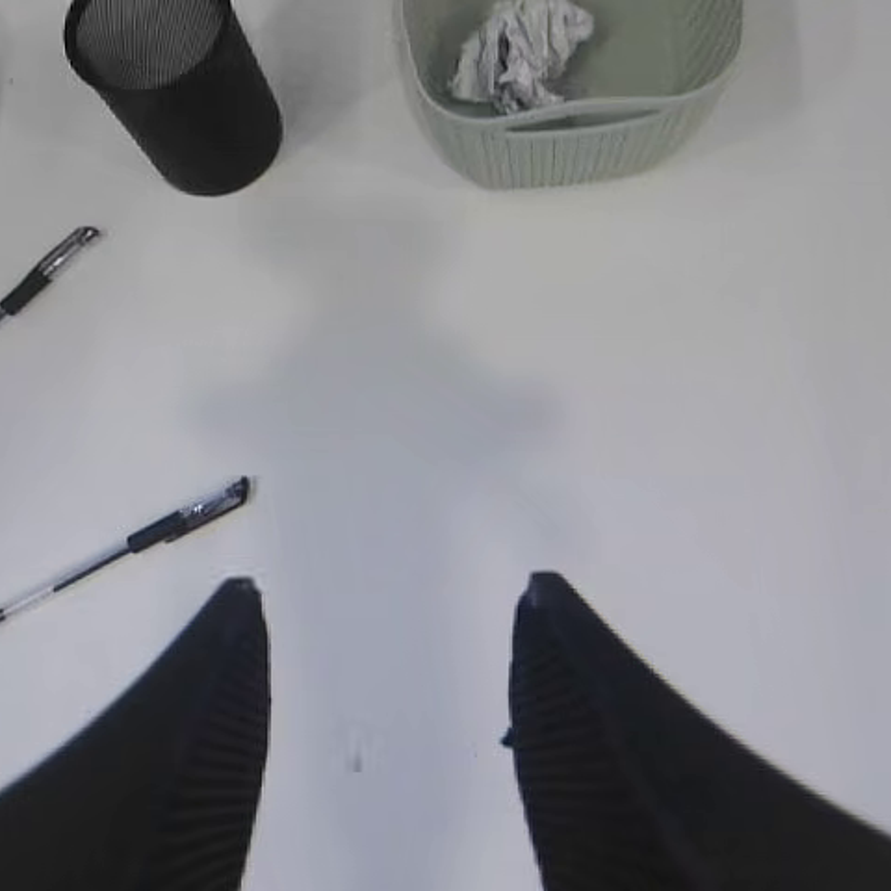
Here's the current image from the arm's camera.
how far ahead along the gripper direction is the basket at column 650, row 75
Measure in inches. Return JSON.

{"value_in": 16.6}

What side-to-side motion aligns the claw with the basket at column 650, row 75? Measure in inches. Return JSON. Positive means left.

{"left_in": -6.0}

